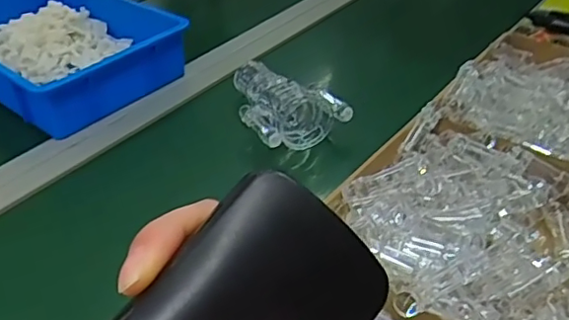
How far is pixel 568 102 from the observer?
78.4 centimetres

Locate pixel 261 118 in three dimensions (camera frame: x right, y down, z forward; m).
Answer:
(-0.031, -0.057, 0.797)

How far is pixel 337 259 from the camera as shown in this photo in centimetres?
16.8

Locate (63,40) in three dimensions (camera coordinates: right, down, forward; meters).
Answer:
(-0.385, -0.209, 1.007)

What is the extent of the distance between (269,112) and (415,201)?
256mm

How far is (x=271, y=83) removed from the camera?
2.753ft

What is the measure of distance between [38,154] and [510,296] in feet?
2.02

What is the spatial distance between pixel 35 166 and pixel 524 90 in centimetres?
65.4

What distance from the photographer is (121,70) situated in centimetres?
85.7

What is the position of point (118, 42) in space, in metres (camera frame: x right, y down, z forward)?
(-0.290, -0.205, 1.017)

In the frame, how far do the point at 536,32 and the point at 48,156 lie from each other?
0.86m

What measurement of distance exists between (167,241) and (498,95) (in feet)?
2.35

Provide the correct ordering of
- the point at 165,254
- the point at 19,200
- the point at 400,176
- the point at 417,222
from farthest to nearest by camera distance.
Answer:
the point at 19,200 > the point at 400,176 > the point at 417,222 > the point at 165,254

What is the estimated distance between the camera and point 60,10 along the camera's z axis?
102.9 centimetres

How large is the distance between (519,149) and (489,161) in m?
0.05

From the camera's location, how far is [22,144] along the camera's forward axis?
931mm

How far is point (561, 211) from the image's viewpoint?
2.132 feet

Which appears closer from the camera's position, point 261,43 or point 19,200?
point 19,200

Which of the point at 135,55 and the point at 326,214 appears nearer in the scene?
the point at 326,214

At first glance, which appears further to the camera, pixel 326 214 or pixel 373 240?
pixel 373 240

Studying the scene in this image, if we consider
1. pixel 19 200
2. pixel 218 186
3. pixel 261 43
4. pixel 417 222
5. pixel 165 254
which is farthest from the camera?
pixel 261 43

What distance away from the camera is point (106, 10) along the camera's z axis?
41.24 inches

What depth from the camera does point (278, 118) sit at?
30.88 inches
